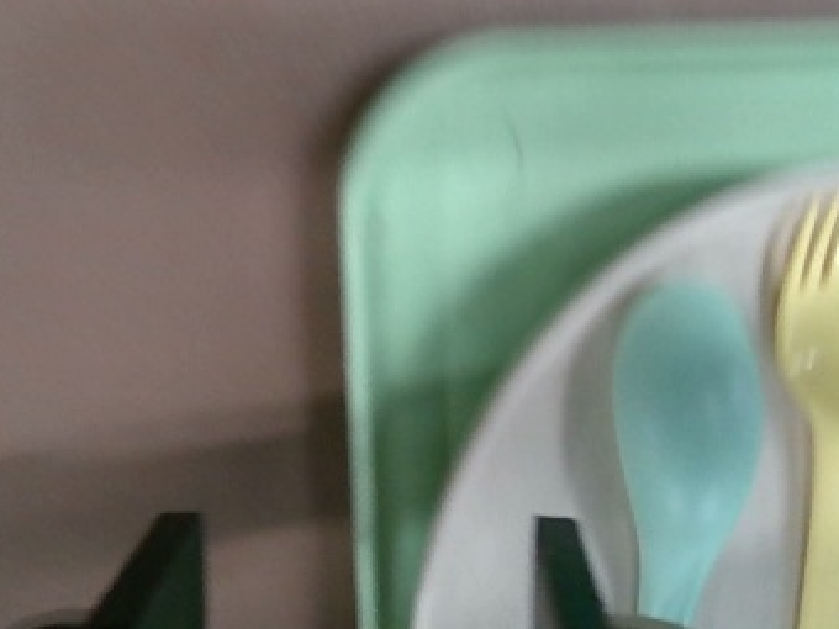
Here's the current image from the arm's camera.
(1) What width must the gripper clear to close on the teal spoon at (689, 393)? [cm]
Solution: 3.4 cm
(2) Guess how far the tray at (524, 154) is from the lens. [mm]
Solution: 200 mm
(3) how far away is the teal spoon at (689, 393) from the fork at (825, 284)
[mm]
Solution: 42 mm
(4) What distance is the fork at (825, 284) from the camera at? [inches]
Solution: 8.7 in
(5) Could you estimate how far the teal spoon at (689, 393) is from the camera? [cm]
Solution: 21.3 cm
